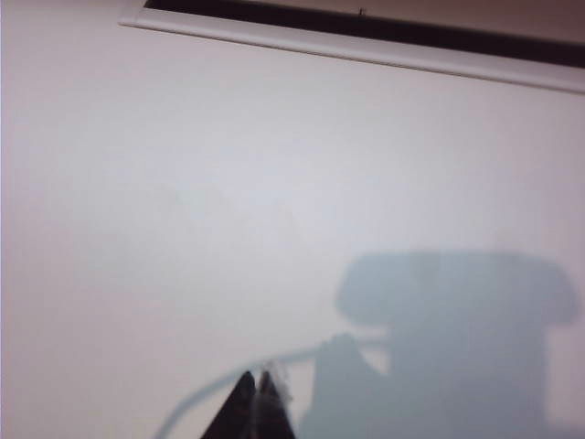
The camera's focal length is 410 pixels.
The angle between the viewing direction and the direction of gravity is 23°.
